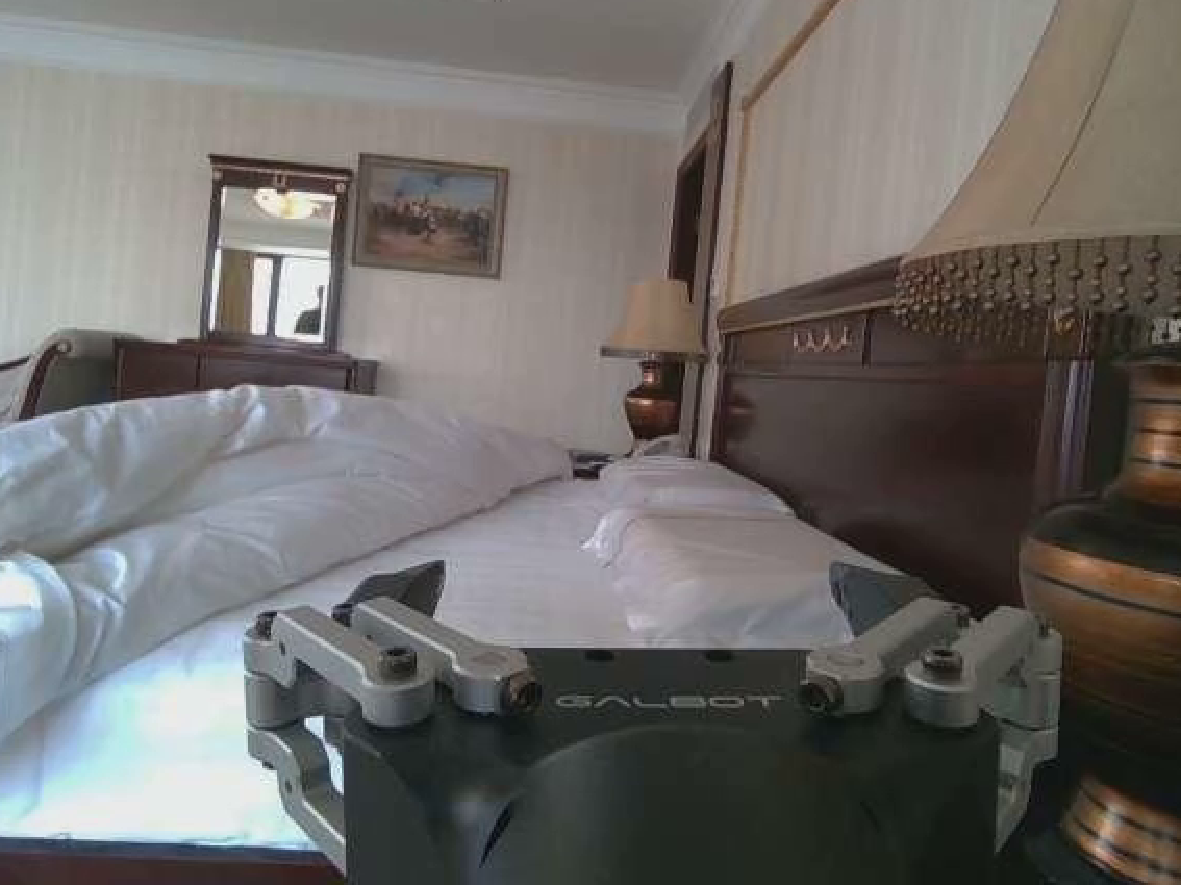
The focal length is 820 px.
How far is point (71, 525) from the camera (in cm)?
96.9
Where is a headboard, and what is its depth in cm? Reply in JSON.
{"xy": [913, 446], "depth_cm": 135.6}
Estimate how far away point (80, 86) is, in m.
4.190
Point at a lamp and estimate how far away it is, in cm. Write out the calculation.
Location: (659, 327)
Edge pixels: (633, 286), (678, 423)
Span in the image = sqrt((678 - 633)^2 + (423 - 286)^2) = 144 px
Actual span: about 56.4 cm
Distance from the camera = focal length * actual span / span in the image = 820 * 56.4 / 144 = 321.2 cm
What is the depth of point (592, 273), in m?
4.443
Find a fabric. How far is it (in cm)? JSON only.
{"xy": [107, 525], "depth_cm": 102.9}
